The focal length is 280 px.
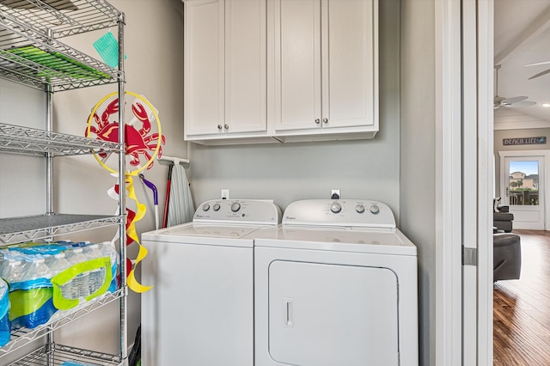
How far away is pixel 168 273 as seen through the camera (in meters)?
1.56

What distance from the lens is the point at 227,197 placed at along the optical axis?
2.35 meters

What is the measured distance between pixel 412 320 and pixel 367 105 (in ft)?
3.95

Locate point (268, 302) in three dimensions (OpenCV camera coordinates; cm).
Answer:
(-3, 59, 138)

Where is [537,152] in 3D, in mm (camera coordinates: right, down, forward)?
(5691, -661, 6031)

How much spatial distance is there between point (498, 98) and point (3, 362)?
5.57 meters

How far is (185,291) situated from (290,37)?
5.59 ft

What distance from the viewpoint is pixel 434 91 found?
111 cm

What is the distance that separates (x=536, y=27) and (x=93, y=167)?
3.71 m

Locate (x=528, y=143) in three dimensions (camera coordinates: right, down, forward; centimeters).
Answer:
(576, -89, 633)

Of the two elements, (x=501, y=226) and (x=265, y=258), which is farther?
(x=501, y=226)

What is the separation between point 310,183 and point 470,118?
1282 millimetres

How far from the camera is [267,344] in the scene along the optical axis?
1.37 m

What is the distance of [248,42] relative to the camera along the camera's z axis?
193cm

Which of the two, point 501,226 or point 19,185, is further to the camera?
point 501,226

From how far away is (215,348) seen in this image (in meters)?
1.46

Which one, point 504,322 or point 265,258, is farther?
point 504,322

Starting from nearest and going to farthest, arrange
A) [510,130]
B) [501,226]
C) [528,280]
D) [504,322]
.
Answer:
[504,322]
[528,280]
[501,226]
[510,130]

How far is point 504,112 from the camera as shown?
6.40 m

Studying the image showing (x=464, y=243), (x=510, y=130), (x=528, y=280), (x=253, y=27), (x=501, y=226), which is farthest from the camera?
(x=510, y=130)

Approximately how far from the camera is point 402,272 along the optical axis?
1.23 metres

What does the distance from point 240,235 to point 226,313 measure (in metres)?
0.40

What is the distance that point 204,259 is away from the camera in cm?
149
